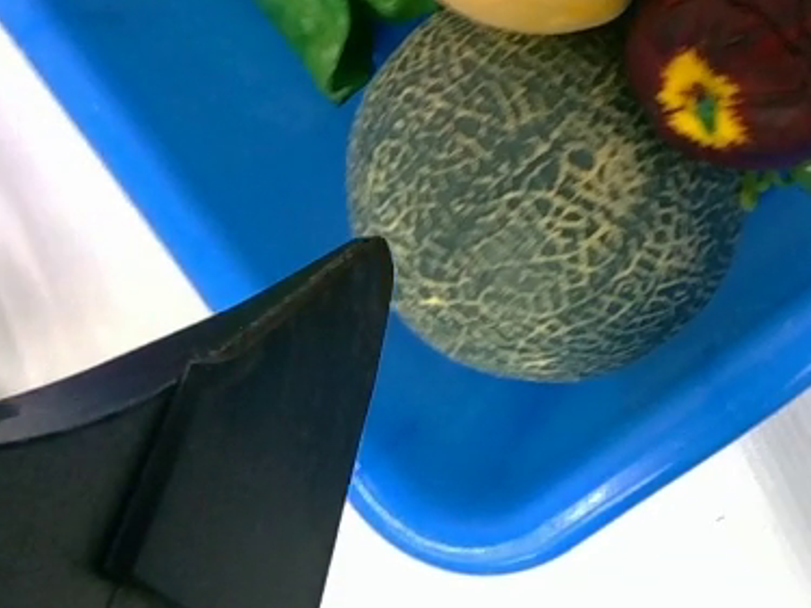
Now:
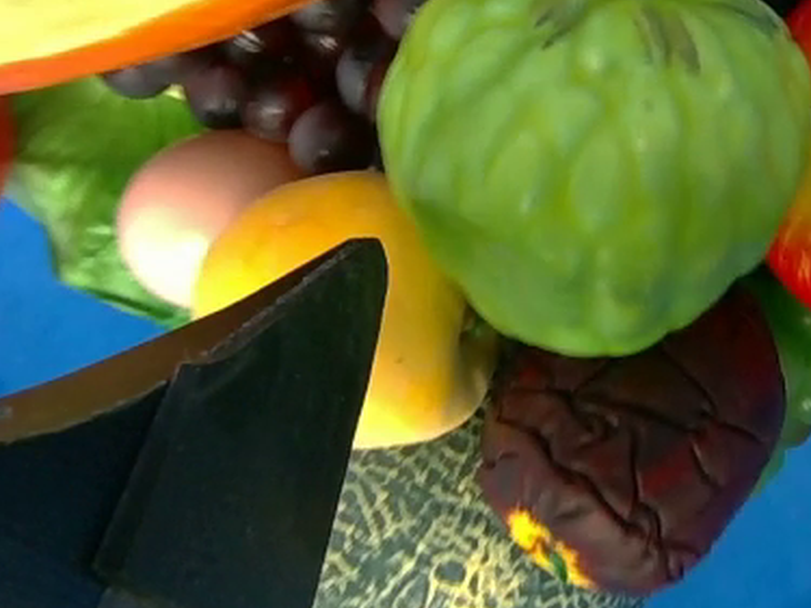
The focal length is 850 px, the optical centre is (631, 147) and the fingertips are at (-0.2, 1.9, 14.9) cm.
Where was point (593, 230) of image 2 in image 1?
out of view
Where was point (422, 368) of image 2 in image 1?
out of view
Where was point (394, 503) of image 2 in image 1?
[531, 97]
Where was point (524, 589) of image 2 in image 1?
[645, 189]
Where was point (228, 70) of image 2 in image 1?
out of view
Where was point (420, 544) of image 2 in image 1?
[555, 131]
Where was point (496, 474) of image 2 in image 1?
[664, 21]
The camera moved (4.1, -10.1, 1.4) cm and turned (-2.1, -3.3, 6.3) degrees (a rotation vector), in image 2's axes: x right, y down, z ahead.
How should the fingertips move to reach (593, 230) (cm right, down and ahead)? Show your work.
Match in image 1: out of view, so can't triangulate
Depth by eye ~ 12.0 cm
Right of the camera = (x - centre x) * depth / focal length = (593 - 631) * 12.0 / 850 = -0.5 cm
Down from the camera = (y - centre y) * depth / focal length = (230 - 147) * 12.0 / 850 = 1.2 cm
From the fingertips = (right, down, depth) - fingertips = (-0.5, 1.2, 12.0) - (-0.2, 1.9, 14.9) = (-0.3, -0.7, -2.9) cm
If I closed now, would that point be between the fingertips? no
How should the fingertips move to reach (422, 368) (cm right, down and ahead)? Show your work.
Match in image 1: out of view, so can't triangulate
Depth by eye ~ 16.7 cm
Right of the camera = (x - centre x) * depth / focal length = (422 - 631) * 16.7 / 850 = -4.1 cm
Down from the camera = (y - centre y) * depth / focal length = (368 - 147) * 16.7 / 850 = 4.3 cm
From the fingertips = (right, down, depth) - fingertips = (-4.1, 4.3, 16.7) - (-0.2, 1.9, 14.9) = (-3.9, 2.4, 1.8) cm
If I closed now, would that point be between the fingertips? no
